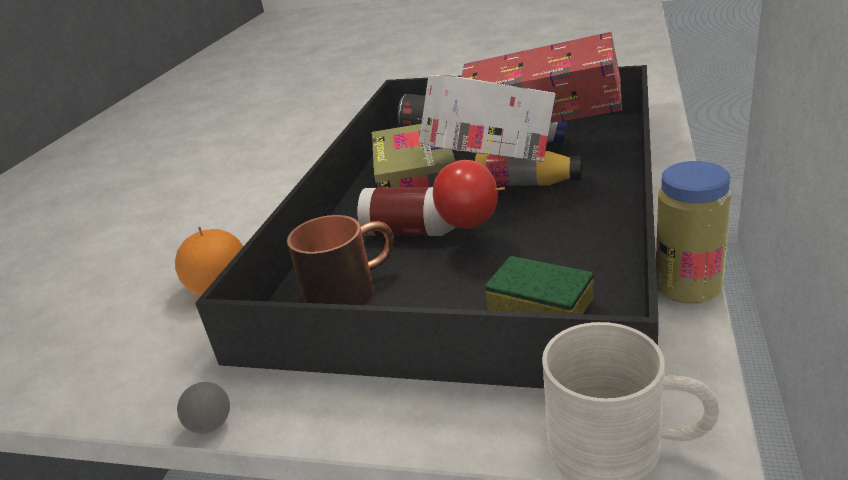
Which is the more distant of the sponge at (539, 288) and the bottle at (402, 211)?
the bottle
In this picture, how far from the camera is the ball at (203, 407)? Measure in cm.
56.9 centimetres
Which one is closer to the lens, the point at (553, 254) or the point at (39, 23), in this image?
the point at (553, 254)
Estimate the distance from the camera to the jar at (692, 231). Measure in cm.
60.4 centimetres
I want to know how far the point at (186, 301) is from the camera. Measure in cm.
77.6 centimetres
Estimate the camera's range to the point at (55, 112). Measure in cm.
133.1 centimetres
